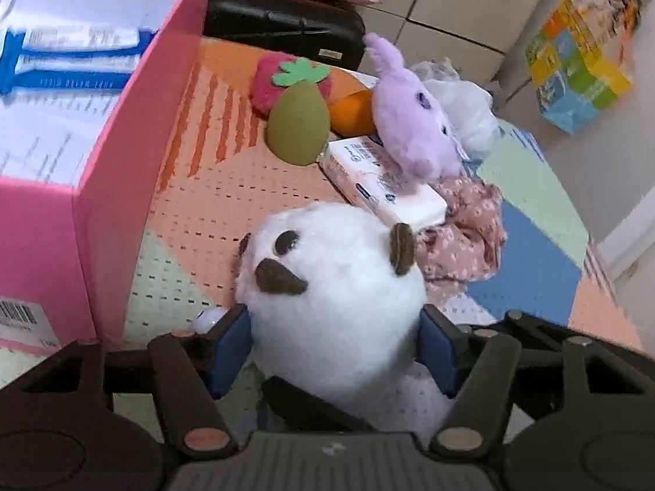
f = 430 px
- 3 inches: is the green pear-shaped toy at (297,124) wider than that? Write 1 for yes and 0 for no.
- 0
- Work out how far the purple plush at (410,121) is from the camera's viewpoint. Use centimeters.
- about 23.7 centimeters
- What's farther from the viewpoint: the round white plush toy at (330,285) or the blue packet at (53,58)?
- the blue packet
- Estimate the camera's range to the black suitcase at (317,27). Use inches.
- about 31.7 inches
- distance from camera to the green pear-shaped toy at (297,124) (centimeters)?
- about 26.4 centimeters
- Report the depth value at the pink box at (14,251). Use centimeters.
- about 8.9 centimeters
